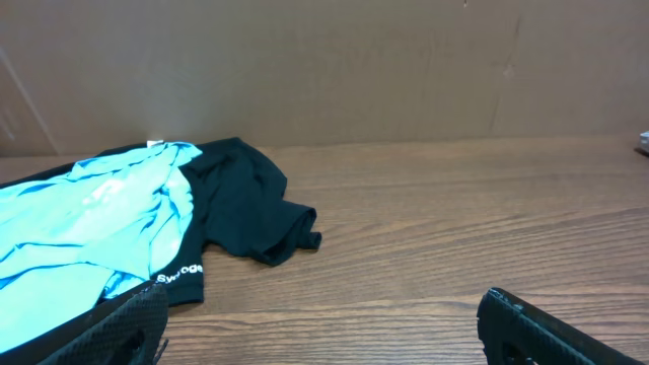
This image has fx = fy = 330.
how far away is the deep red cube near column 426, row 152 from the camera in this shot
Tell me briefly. I can't tell, because I don't see any deep red cube.
